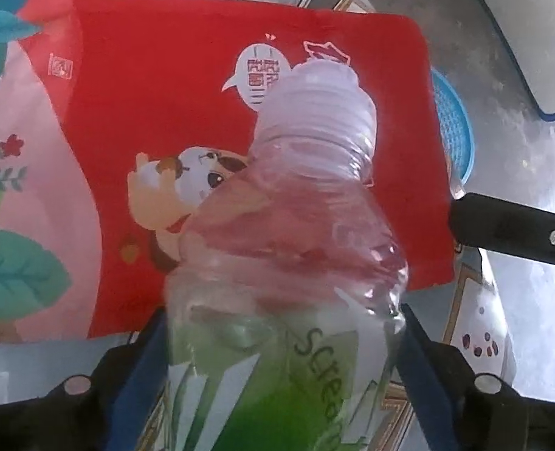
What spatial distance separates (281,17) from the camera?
145mm

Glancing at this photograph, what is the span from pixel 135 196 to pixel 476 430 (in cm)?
11.8

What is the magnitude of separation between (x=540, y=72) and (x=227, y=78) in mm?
1416

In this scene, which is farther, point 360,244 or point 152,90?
point 152,90

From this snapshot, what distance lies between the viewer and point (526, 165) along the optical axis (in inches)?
39.28

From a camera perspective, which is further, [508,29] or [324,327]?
[508,29]

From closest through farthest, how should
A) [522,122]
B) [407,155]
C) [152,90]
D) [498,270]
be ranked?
[152,90] < [407,155] < [498,270] < [522,122]

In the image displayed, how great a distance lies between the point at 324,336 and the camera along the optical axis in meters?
0.08

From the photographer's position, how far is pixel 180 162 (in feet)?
0.41

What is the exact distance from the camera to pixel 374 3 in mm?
835

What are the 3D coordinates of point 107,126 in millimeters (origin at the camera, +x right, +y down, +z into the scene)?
(-59, -34, 116)

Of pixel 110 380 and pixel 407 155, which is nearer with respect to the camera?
pixel 110 380

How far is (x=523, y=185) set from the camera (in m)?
0.97

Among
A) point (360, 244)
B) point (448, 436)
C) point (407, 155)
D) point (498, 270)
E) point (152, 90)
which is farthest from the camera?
point (498, 270)

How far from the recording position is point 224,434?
7.5 centimetres

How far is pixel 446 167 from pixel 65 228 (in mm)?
155

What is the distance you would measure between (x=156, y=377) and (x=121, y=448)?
26mm

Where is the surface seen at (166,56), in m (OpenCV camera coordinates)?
(-0.042, -0.064, 0.127)

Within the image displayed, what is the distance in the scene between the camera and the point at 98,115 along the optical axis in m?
0.12

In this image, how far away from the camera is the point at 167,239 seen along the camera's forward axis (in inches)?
4.67

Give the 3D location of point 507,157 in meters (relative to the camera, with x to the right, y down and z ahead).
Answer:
(0.690, -0.201, 0.955)

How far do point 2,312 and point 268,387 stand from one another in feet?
0.29

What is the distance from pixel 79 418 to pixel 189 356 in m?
0.03
